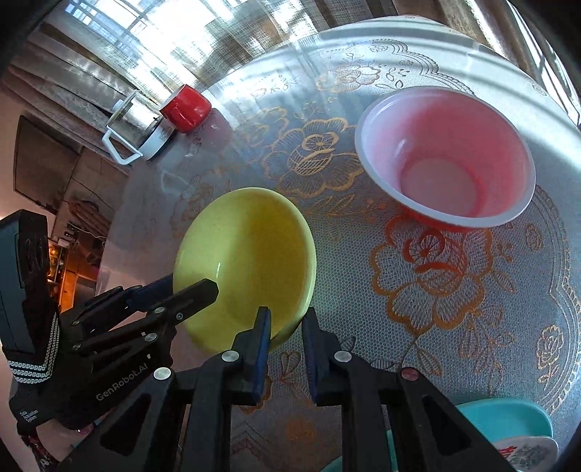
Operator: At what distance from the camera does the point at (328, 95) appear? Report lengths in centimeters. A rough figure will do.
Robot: 23 cm, roughly.
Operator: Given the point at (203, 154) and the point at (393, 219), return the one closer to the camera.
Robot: The point at (393, 219) is closer to the camera.
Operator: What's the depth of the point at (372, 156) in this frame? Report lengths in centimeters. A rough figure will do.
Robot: Looks like 11 cm.
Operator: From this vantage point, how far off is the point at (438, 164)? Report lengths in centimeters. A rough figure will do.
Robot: 14 cm or so.
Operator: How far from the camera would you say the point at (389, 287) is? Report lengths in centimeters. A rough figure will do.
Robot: Depth: 13 cm.
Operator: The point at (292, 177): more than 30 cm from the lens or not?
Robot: no
